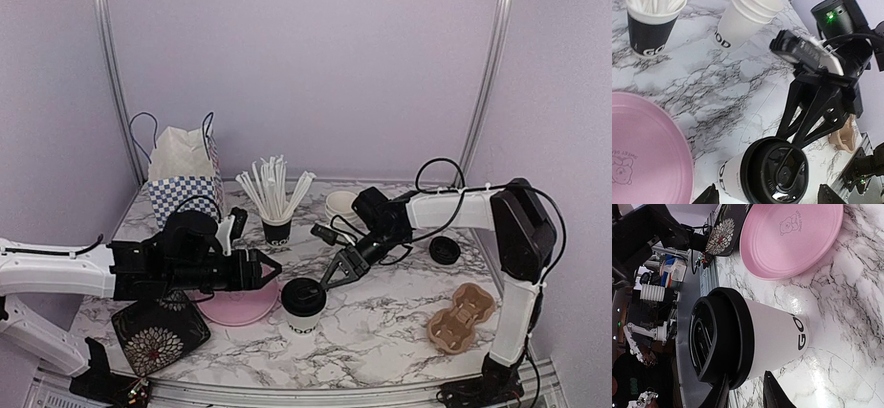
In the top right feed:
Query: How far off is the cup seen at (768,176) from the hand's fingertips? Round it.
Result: ~6 cm
